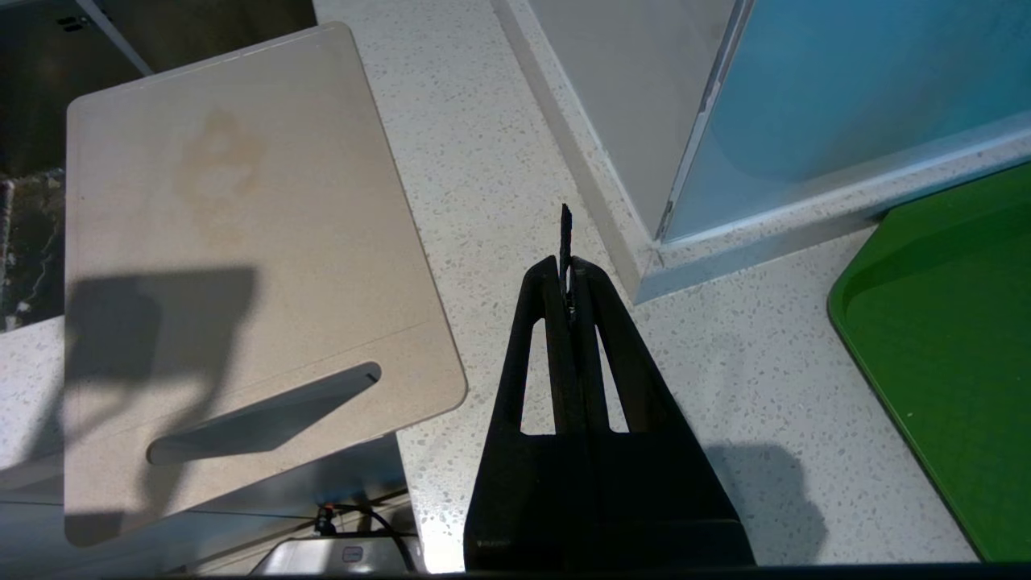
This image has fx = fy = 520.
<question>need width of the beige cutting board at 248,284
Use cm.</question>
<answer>approximately 24.8 centimeters</answer>
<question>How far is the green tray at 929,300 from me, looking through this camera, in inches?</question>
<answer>approximately 13.3 inches</answer>
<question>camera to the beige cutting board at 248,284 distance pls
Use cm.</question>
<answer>approximately 36.2 centimeters</answer>
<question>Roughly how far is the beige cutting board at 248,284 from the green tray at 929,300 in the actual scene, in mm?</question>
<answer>approximately 461 millimeters</answer>
